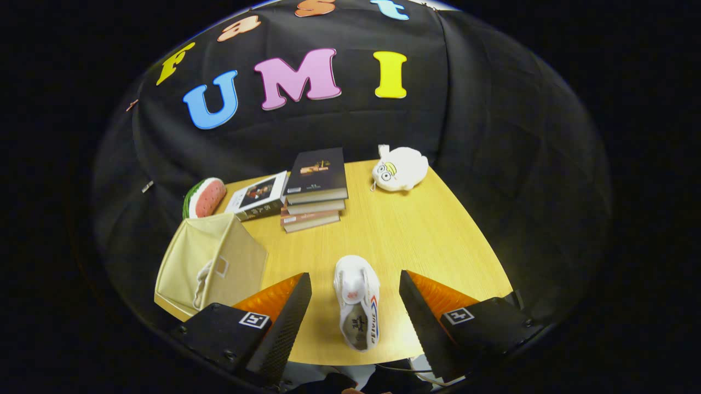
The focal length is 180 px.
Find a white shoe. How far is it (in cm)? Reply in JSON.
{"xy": [356, 282], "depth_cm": 27.5}
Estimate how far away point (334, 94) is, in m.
0.620
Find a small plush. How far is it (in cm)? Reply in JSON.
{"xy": [205, 195], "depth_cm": 52.5}
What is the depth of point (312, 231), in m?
0.483
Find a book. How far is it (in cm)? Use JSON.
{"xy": [317, 178], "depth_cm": 47.4}
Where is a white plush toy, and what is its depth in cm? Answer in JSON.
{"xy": [400, 168], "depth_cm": 52.9}
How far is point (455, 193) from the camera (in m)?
0.940
